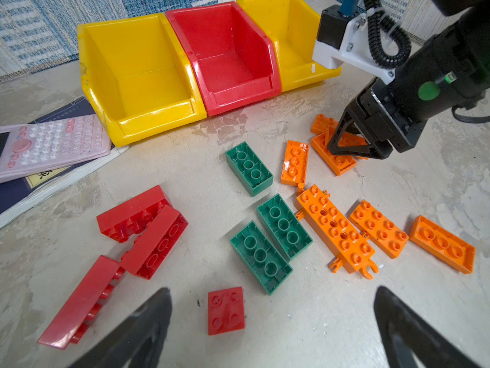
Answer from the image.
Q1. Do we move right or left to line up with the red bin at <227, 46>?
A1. Looks like left.

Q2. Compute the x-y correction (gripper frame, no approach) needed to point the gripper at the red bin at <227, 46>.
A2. Move 8.2 centimeters left and 12.1 centimeters up.

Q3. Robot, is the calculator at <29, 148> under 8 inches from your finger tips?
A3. no

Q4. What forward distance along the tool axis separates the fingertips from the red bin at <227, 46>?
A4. About 41.0 centimeters.

